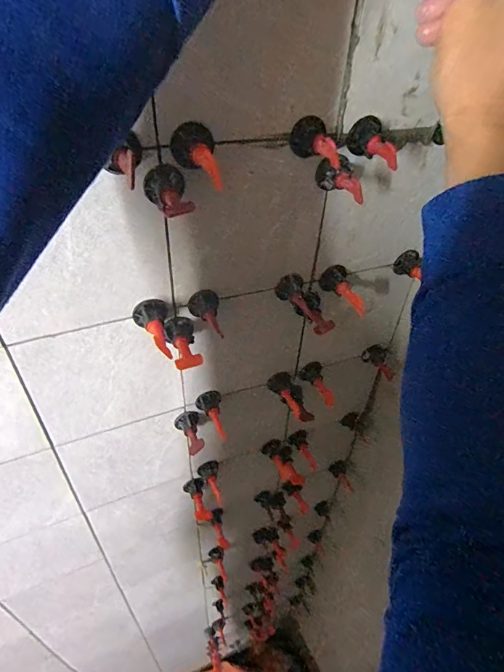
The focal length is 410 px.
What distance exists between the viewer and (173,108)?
0.956ft

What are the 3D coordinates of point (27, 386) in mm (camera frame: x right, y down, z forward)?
(-215, 48, 392)

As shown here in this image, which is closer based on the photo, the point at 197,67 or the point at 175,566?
the point at 197,67

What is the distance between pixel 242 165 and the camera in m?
0.34

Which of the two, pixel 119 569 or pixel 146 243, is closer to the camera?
pixel 146 243

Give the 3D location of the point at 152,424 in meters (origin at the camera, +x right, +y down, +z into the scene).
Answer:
(-0.123, 0.109, 0.502)

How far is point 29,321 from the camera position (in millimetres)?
349

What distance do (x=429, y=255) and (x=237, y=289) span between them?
0.20 m

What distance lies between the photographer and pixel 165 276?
379 mm

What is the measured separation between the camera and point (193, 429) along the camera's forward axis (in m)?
0.51

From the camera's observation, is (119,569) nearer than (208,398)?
No

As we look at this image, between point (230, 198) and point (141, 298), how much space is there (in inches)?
4.86

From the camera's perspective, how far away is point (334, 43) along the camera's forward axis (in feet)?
0.99

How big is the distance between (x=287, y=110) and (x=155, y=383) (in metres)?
0.30

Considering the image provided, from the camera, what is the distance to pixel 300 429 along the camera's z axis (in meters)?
0.65

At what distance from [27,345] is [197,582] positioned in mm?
738

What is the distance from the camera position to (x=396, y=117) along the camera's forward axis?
353 millimetres

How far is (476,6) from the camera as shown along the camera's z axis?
21.2cm

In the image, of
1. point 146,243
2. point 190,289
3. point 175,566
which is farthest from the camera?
point 175,566

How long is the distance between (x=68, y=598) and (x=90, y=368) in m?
0.51

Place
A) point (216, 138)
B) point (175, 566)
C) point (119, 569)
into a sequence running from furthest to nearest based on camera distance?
1. point (175, 566)
2. point (119, 569)
3. point (216, 138)

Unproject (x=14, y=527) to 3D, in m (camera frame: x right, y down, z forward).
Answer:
(-0.296, 0.240, 0.510)
